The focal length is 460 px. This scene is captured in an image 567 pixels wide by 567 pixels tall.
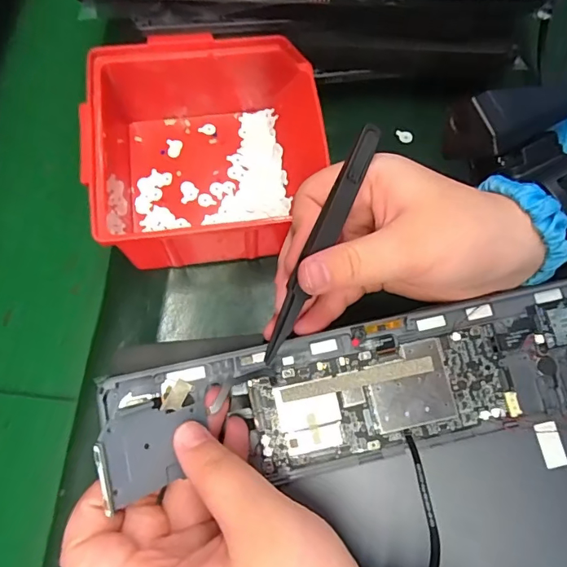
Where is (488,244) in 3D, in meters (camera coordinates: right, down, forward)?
(0.088, -0.017, 0.199)

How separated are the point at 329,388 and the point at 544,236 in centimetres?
12.0

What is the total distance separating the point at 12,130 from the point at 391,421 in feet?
1.102

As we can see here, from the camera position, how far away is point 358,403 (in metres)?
0.225

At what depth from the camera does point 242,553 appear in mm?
151

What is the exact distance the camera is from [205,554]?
15.7 centimetres

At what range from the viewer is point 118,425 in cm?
17.2

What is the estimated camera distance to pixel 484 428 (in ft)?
0.729

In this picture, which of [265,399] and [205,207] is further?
[205,207]

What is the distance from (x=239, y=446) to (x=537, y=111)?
0.218 m

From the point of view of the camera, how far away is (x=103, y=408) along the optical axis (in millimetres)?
218

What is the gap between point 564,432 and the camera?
0.733 ft

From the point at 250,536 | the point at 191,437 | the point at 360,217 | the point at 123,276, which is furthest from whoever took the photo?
the point at 123,276

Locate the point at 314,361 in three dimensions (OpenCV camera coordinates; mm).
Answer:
(15, 38, 230)

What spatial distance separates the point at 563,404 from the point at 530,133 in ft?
0.436

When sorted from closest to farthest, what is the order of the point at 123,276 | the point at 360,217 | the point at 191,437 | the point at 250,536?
the point at 250,536, the point at 191,437, the point at 360,217, the point at 123,276

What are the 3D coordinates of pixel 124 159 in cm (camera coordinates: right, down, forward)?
(-10.8, -8.4, 31.5)

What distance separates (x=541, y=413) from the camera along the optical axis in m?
0.226

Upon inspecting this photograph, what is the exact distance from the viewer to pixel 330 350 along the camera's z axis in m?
0.231

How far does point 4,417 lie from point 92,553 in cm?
17.6

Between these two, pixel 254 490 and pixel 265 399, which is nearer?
pixel 254 490

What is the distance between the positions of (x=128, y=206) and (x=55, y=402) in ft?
0.434

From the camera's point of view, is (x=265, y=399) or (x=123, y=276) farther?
(x=123, y=276)
